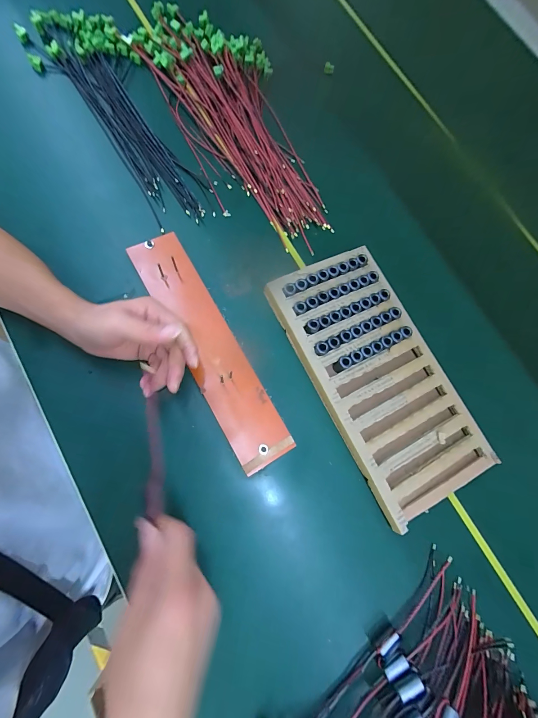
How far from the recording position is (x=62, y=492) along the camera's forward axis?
0.307 metres

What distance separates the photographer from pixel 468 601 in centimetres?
34.7

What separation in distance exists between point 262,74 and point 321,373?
634mm

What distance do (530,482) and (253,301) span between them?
469mm

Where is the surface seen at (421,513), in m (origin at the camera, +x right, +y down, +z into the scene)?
(0.198, 0.201, 0.369)

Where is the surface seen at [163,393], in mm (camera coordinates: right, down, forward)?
(-134, 43, 360)

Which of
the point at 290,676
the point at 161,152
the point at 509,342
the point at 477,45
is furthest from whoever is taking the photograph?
the point at 477,45

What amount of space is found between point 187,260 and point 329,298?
0.212 metres

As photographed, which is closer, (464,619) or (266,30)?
(464,619)

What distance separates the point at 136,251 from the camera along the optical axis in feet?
1.309

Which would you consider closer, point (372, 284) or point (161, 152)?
point (372, 284)

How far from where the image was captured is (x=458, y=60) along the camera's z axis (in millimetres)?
740

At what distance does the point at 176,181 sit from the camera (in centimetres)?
44.7

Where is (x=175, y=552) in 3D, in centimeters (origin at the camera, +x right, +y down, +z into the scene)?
(-7.5, 15.6, 23.0)

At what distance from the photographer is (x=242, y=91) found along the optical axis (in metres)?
0.502

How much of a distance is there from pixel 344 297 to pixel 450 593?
15.49 inches

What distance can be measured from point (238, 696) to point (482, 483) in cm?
38.5

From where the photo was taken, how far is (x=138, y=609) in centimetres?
20.4

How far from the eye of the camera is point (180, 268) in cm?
40.0

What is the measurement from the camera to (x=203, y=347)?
14.94 inches

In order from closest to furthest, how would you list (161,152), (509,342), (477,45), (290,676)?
(290,676)
(161,152)
(509,342)
(477,45)

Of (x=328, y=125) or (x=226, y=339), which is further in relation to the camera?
(x=328, y=125)

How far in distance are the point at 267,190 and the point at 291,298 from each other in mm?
202
